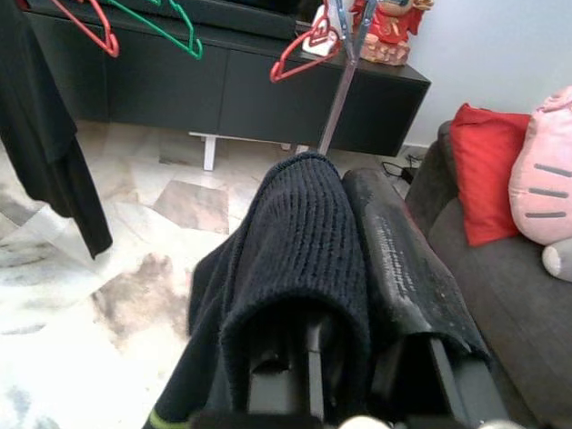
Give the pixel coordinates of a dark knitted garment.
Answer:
(287, 269)

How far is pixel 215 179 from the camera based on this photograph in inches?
60.27

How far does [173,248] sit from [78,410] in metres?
0.511

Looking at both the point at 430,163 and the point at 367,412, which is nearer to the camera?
the point at 367,412

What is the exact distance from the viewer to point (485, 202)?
906 mm

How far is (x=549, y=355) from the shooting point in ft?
2.462

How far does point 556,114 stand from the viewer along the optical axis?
2.628ft

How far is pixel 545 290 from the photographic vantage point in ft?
2.636

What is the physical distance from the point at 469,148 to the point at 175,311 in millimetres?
893

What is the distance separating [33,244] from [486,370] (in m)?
1.284

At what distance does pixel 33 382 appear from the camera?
825 millimetres

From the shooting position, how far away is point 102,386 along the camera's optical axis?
0.846 metres

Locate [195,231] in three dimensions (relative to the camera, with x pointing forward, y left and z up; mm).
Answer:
(1279, 310, -58)

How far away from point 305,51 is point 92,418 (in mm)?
1245

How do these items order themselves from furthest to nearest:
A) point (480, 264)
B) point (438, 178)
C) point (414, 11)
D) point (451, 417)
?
point (414, 11) > point (438, 178) > point (480, 264) > point (451, 417)

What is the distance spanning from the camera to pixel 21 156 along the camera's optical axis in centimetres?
98.6

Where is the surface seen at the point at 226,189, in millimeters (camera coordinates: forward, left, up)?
(1496, 238, 101)

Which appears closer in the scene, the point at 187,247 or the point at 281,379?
the point at 281,379
